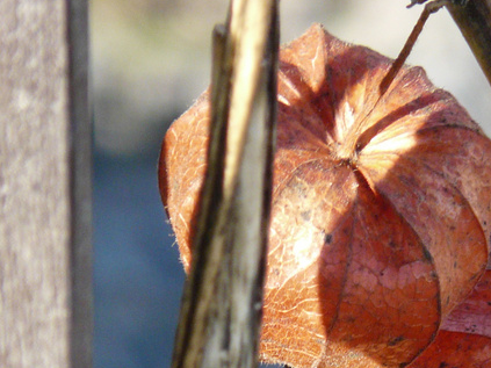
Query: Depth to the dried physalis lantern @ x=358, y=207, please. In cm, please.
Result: 22.4 cm from the camera.
